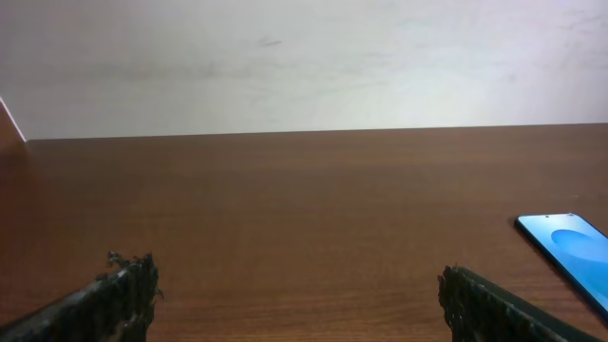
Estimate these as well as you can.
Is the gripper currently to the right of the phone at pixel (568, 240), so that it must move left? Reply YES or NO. NO
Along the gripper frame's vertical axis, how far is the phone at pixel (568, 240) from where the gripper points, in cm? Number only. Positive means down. 14.2
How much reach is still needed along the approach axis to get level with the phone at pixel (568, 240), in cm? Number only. 19.6
